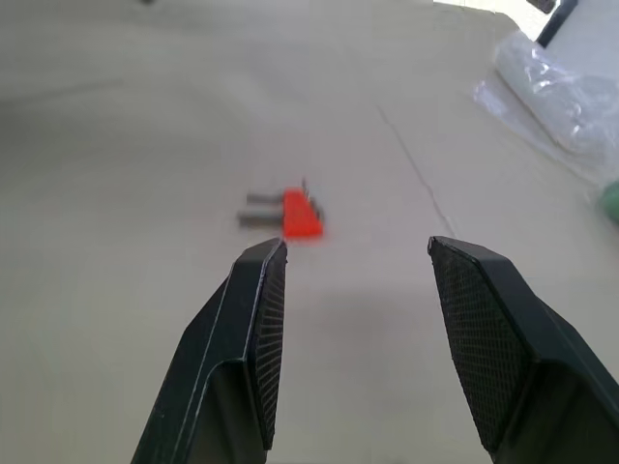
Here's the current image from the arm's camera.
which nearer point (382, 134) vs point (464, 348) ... Point (464, 348)
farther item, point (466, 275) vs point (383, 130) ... Point (383, 130)
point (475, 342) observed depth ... 0.074 meters
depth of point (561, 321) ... 0.063 meters
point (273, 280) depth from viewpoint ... 0.079 meters
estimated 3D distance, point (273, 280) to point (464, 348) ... 0.042 meters
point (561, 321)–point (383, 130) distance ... 0.385 meters
